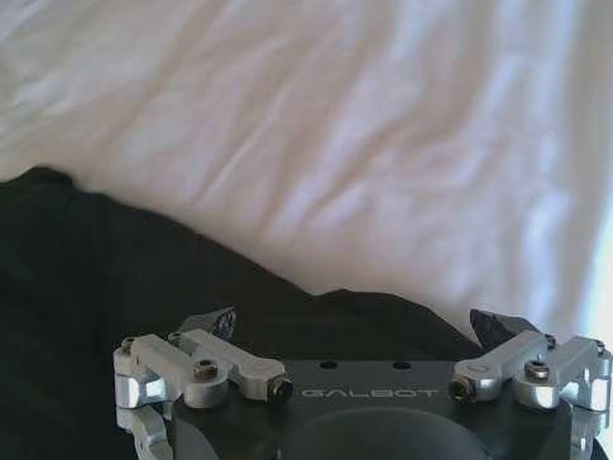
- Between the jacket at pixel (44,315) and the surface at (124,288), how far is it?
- 6.6cm
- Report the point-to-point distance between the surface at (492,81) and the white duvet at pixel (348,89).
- 12.2cm
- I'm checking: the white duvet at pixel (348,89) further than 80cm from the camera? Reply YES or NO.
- NO
